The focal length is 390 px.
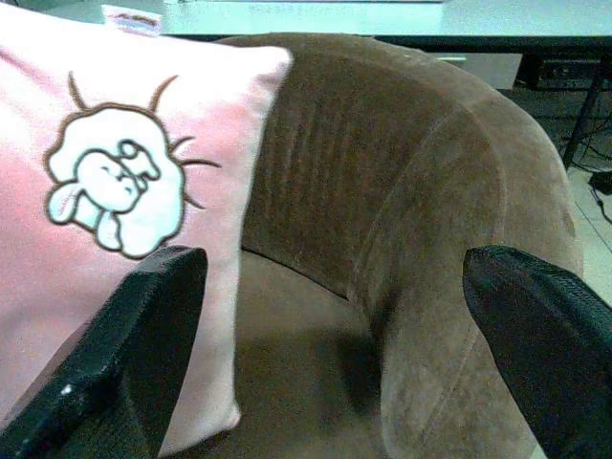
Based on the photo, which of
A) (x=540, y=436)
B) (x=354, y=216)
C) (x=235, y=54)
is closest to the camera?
(x=540, y=436)

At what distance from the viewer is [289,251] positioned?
66.1 cm

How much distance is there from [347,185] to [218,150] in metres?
0.317

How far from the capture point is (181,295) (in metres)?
0.083

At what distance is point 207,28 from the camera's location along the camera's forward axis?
30.20 inches

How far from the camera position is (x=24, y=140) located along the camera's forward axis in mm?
225

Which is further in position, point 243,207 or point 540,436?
point 243,207

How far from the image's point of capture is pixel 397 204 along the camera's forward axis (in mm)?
478

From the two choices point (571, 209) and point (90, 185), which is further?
point (571, 209)

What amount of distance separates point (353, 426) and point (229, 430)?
14.7cm

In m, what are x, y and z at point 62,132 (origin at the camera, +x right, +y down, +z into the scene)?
(-0.140, -0.054, 0.225)

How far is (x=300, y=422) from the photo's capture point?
1.521 feet

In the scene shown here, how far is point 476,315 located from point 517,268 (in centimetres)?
2.2

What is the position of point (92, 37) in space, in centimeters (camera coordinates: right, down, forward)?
(-12.9, -11.5, 23.8)

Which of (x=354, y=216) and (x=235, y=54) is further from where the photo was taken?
(x=354, y=216)

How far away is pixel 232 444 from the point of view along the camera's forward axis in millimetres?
438

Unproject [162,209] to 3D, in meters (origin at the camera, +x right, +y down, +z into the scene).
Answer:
(-0.089, -0.010, 0.245)

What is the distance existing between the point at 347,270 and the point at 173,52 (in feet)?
1.354

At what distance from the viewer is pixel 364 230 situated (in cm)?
53.4

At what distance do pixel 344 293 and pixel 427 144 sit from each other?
26.8 cm

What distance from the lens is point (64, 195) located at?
8.98 inches

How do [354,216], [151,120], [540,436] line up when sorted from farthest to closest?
1. [354,216]
2. [151,120]
3. [540,436]

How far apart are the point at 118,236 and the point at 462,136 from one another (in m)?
0.371
